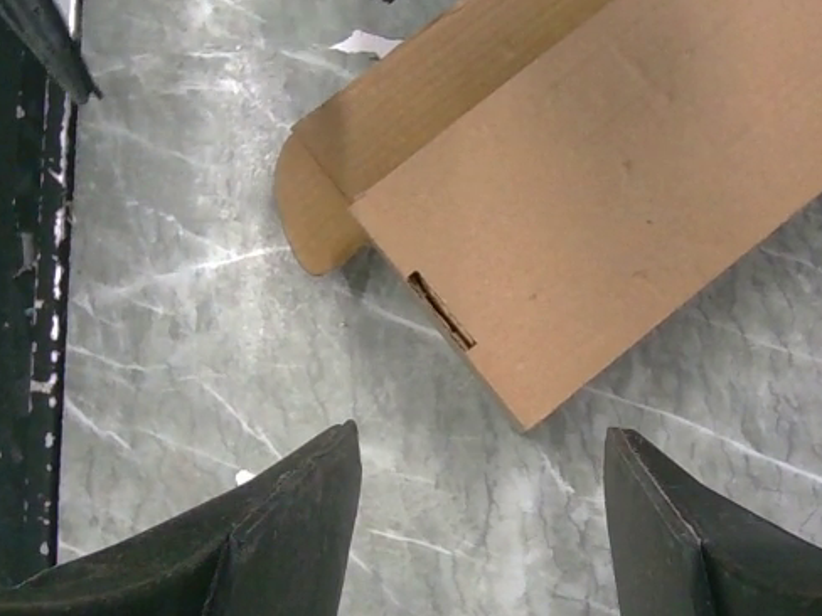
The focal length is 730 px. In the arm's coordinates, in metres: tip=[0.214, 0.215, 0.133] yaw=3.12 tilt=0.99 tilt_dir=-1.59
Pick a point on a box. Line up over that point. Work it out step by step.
Box: pixel (578, 145)
Where the gripper would land: (500, 446)
Gap right in the image ≈ 0.027 m
Gap up in the image ≈ 0.094 m
Image right, in the arm's axes = (cos(yaw), sin(yaw)) = (cos(3.12), sin(3.12)) = (-1.000, 0.022)
Image up, in the arm's axes = (-sin(yaw), cos(yaw)) = (-0.022, -1.000)
Move = gap right · image right + gap up · image up = 0.027 · (-1.000, 0.022) + 0.094 · (-0.022, -1.000) = (-0.029, -0.093) m
Target = tip + move = (0.214, 0.215) + (-0.029, -0.093) = (0.185, 0.122) m
Distance to move = √((-0.029)² + (-0.093)²) = 0.097 m
Lined up before the move (within 0.02 m)? 0.097 ≥ 0.02, so no
